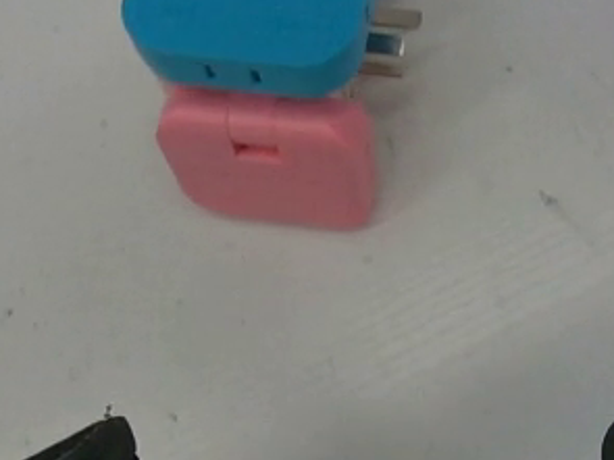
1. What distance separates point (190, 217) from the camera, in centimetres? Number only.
30.4
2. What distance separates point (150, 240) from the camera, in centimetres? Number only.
30.5
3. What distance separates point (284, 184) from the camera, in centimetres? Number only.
26.5
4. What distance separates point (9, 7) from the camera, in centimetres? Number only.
33.3
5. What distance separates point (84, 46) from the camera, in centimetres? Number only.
32.4
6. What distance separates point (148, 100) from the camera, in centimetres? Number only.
31.5
